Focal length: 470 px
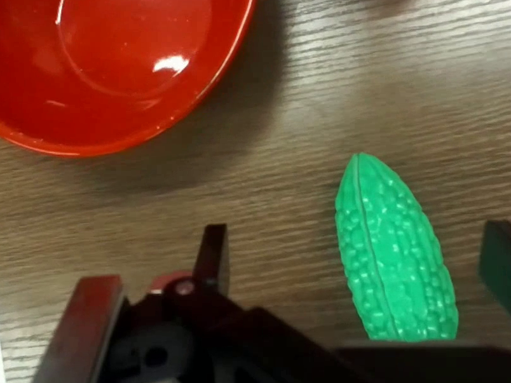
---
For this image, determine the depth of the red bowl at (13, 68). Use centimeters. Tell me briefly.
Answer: Its depth is about 24.6 cm.
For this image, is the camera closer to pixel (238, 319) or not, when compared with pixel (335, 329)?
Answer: Yes
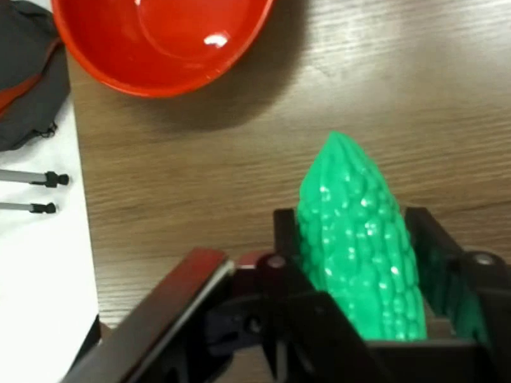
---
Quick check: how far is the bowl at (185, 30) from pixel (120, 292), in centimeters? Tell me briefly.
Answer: Roughly 20.8 cm.
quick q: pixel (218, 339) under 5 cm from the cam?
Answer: No
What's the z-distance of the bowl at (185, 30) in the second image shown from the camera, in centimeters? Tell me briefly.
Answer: I'd say 34.8 cm.
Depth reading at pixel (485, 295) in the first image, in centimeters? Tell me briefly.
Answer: Depth: 22.2 cm.
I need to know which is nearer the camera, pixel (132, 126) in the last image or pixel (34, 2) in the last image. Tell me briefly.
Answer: Pixel (132, 126) in the last image, I think.
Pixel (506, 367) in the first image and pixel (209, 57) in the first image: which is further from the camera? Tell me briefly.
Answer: Pixel (209, 57) in the first image, by depth.
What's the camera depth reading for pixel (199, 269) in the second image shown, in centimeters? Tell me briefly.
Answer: That's 12.1 cm.
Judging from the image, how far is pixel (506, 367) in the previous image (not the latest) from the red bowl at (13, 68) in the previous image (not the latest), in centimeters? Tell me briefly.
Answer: ~25.4 cm
